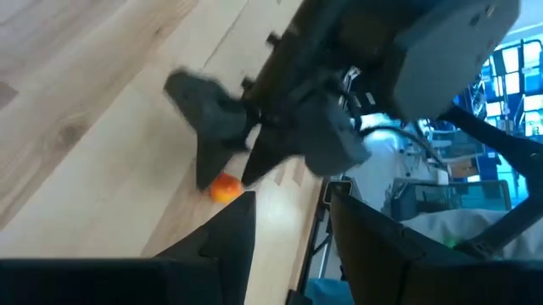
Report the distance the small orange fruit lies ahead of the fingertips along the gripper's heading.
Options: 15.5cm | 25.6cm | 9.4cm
15.5cm
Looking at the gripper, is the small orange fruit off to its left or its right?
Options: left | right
left
